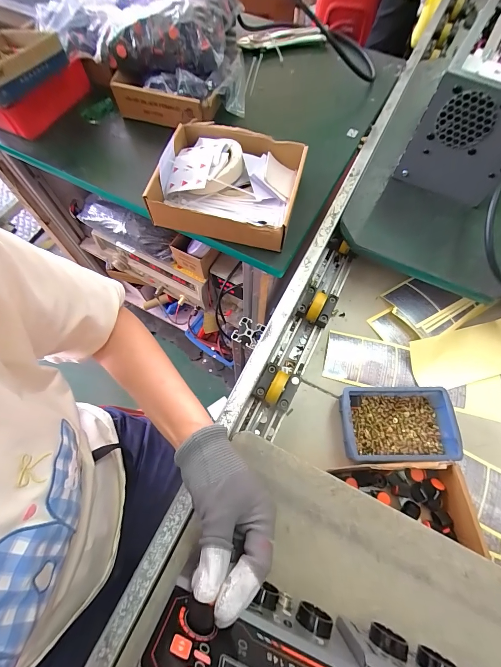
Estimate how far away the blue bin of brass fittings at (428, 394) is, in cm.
40.9
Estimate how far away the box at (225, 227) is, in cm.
47.2
